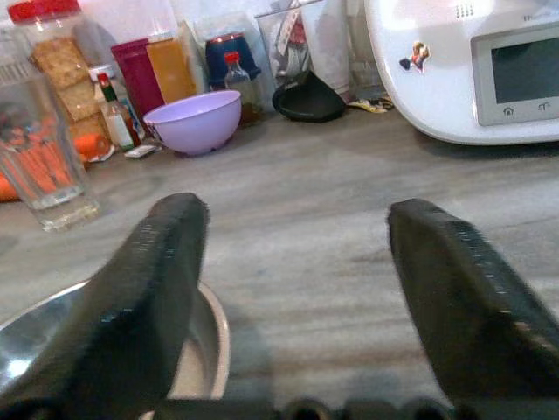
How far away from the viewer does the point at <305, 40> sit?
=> 531 mm or so.
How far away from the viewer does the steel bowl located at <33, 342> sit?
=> 196 mm or so.
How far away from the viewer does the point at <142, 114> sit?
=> 609 mm or so.
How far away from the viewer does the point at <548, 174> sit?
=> 264 mm or so.
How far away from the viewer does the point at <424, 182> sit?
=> 296 mm or so.
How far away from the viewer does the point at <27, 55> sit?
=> 634 mm or so.
